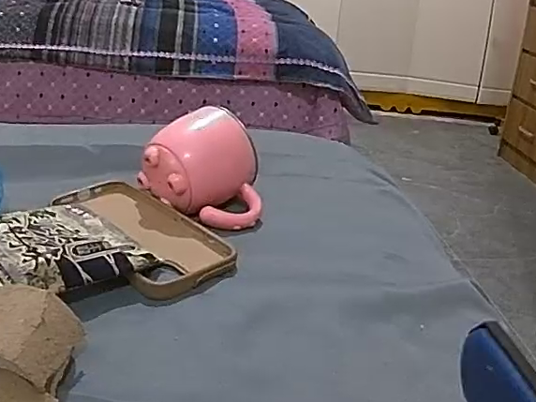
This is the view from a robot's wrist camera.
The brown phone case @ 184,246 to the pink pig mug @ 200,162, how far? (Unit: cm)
approx. 6.9 centimeters
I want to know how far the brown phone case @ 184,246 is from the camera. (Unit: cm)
approx. 40.5 centimeters
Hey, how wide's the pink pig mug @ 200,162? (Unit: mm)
approx. 94 millimeters
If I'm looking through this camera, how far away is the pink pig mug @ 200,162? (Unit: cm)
approx. 43.8 centimeters
